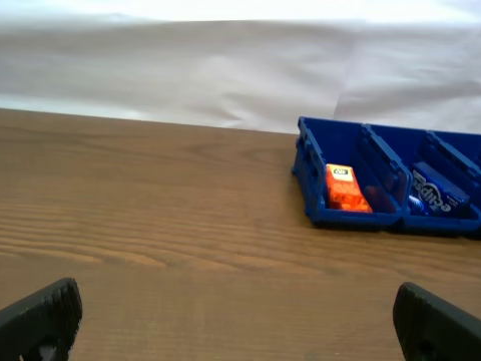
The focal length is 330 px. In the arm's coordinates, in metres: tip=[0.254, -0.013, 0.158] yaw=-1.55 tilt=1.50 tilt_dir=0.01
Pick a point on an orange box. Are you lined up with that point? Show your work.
Orange box: pixel (348, 200)
Going straight down, the gripper lands: below the picture
Error right in the picture ≈ 0.141 m
Error up in the picture ≈ 0.267 m
Picture right, in the arm's axes = (cos(yaw), sin(yaw)) = (cos(-1.55), sin(-1.55)) = (0.021, -1.000)
Picture up, in the arm's axes = (-sin(yaw), cos(yaw)) = (1.000, 0.021)
Move = error right × picture right + error up × picture up = 0.141 × (0.021, -1.000) + 0.267 × (1.000, 0.021) = (0.270, -0.135) m
Target = tip + move = (0.254, -0.013) + (0.270, -0.135) = (0.524, -0.148) m
Distance to move = √(0.270² + (-0.135)²) = 0.302 m
Lined up (within 0.02 m)? 0.302 ≥ 0.02, so no
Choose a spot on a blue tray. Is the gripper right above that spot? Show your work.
Blue tray: pixel (372, 143)
Going straight down, the gripper lands: below the picture
Error right in the picture ≈ 0.182 m
Error up in the picture ≈ 0.351 m
Picture right, in the arm's axes = (cos(yaw), sin(yaw)) = (cos(-1.55), sin(-1.55)) = (0.021, -1.000)
Picture up, in the arm's axes = (-sin(yaw), cos(yaw)) = (1.000, 0.021)
Move = error right × picture right + error up × picture up = 0.182 × (0.021, -1.000) + 0.351 × (1.000, 0.021) = (0.355, -0.175) m
Target = tip + move = (0.254, -0.013) + (0.355, -0.175) = (0.609, -0.188) m
Distance to move = √(0.355² + (-0.175)²) = 0.396 m
Lined up (within 0.02 m)? 0.396 ≥ 0.02, so no
